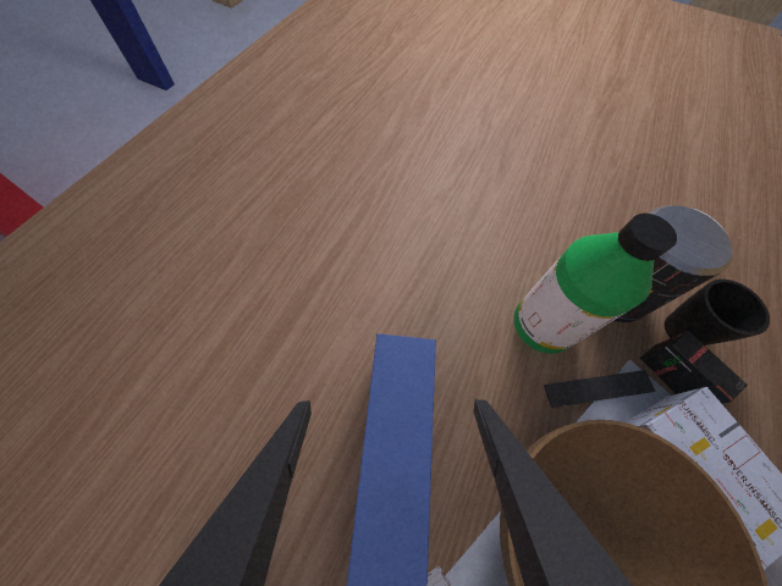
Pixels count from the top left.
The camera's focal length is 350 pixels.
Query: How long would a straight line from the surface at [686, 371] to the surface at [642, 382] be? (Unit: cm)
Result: 3.7
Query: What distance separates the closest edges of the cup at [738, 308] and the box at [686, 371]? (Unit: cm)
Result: 1.3
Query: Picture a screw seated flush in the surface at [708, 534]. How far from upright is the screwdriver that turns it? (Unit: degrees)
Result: 73
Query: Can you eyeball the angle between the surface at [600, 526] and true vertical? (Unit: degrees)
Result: 90
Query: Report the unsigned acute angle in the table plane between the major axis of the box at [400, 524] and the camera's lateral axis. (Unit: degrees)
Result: 85
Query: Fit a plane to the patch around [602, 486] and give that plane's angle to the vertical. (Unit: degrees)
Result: 58
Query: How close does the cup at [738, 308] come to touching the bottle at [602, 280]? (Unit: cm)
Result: 8.9
